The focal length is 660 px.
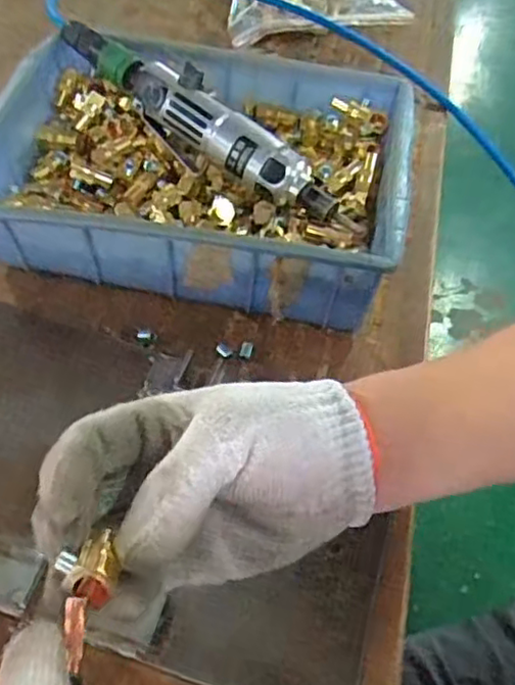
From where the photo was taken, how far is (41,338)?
428 mm

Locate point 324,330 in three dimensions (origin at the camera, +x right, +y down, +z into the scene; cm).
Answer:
(4.8, -0.9, 47.8)

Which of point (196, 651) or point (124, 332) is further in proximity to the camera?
point (124, 332)

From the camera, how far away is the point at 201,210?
0.492 meters

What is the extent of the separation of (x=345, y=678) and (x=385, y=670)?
27 mm

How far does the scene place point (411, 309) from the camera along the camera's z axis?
498mm

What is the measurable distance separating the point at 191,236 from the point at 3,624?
9.50 inches

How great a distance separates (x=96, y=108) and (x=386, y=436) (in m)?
0.349

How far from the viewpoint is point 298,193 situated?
18.08 inches

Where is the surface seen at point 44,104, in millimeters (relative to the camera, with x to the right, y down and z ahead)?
(-169, -188, 516)

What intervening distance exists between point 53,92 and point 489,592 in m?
1.063

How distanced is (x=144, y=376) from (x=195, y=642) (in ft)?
0.534

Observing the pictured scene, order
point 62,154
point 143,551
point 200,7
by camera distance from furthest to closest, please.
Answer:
point 200,7 > point 62,154 > point 143,551

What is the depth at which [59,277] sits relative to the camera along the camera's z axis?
1.587 ft

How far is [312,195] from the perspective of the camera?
456mm

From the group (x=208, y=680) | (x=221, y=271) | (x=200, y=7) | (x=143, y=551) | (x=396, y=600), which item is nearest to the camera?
(x=143, y=551)

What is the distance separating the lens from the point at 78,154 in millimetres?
508

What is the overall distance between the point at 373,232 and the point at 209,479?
0.258 m

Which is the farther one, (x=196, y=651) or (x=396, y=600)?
(x=396, y=600)

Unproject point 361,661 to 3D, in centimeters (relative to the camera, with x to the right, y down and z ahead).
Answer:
(5.3, 16.5, 34.6)

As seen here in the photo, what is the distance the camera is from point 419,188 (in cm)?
58.1

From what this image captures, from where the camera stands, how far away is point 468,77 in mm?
2084

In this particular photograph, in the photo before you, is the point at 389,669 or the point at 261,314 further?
the point at 261,314
